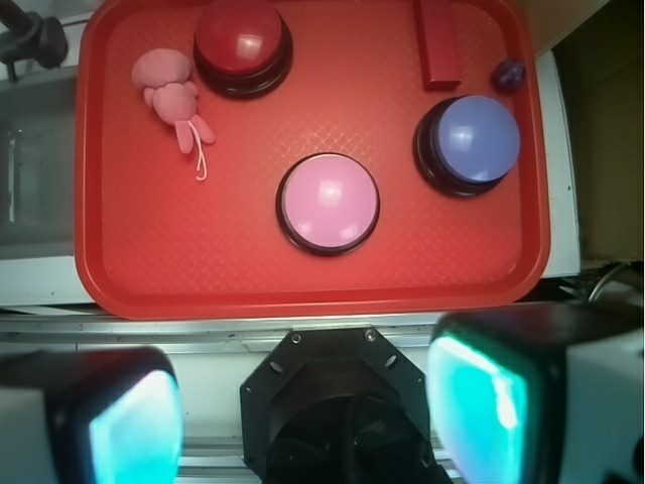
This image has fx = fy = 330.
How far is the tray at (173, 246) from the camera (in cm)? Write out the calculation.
Physical span ≈ 40.0 cm
Opposite edges: (77, 159), (544, 159)
Span in pixels = 544 − 77 = 467 px
Depth = focal length × physical span ÷ span in pixels = 330 × 40.0 ÷ 467 = 28.3 cm
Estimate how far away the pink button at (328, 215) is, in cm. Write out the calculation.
Physical span ≈ 7.7 cm
Opposite edges: (328, 153), (328, 254)
Span in pixels = 254 − 153 = 101 px
Depth = focal length × physical span ÷ span in pixels = 330 × 7.7 ÷ 101 = 25.2 cm
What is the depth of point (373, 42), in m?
0.289
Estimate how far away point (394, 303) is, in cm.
27.2
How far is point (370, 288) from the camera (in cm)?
28.5
